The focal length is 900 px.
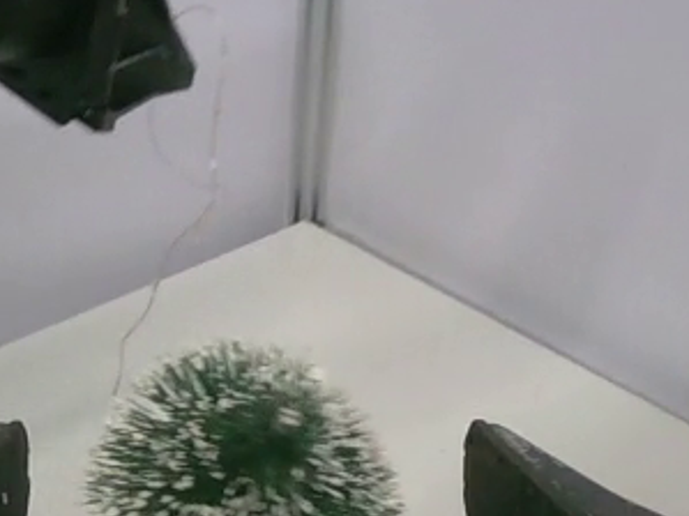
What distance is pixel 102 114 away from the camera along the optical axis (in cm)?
35.7

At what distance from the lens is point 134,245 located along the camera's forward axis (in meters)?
0.897

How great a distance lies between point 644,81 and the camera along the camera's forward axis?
732 mm

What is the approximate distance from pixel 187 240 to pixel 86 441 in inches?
12.42

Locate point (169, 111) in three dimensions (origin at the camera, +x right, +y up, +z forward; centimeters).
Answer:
(-16.9, 13.9, 86.7)

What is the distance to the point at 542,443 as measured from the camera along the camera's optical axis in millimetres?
724

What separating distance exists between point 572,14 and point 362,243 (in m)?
0.350

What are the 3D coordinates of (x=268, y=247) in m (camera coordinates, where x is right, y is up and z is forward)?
(-0.082, 0.010, 0.962)

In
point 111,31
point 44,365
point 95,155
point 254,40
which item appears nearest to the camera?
point 111,31

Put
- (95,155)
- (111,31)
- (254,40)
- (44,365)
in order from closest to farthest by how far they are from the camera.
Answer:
1. (111,31)
2. (44,365)
3. (95,155)
4. (254,40)

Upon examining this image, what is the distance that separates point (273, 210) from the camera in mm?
1022

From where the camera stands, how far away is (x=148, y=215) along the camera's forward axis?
896 millimetres

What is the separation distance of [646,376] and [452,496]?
23.8cm

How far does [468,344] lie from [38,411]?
38.8cm

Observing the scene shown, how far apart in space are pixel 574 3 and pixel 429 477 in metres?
0.390

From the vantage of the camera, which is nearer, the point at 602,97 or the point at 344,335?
the point at 602,97

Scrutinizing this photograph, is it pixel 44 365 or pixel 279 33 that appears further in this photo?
pixel 279 33

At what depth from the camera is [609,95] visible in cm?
75.5

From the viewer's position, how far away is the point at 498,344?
0.843m

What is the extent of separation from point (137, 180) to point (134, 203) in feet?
0.078

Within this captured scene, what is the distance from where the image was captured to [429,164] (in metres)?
0.911

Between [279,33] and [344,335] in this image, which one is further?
[279,33]

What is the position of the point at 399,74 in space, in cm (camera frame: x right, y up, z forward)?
(5.1, 17.6, 90.2)
